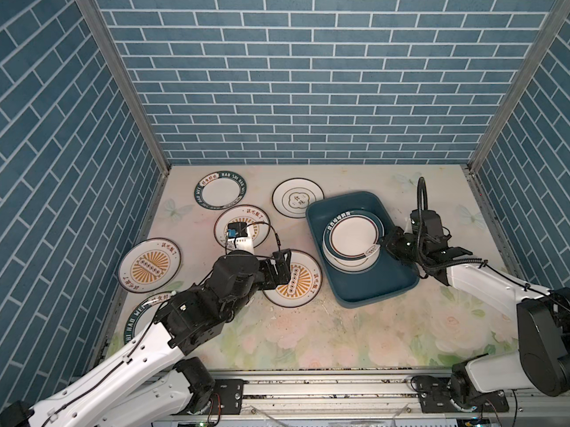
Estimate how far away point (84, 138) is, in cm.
83.2
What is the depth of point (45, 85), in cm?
71.1
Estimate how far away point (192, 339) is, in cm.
49.9
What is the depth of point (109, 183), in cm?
93.7
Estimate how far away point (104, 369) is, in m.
0.447
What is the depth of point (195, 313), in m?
0.508
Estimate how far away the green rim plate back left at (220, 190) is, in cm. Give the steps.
Endpoints: (203, 207), (237, 172)
Real size ~ 18.1 cm
Size in the image = sqrt((237 - 203)**2 + (207 - 172)**2) = 49 px
Focal length ~ 320 px
Distance from the camera = focal length * real size / size in the image = 320 * 18.1 / 49 = 118.2 cm
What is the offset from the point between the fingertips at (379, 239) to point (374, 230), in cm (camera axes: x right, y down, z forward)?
-0.7, -2.3, 4.1
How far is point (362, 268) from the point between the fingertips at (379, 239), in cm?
9.9
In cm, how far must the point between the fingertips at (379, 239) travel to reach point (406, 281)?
14.3
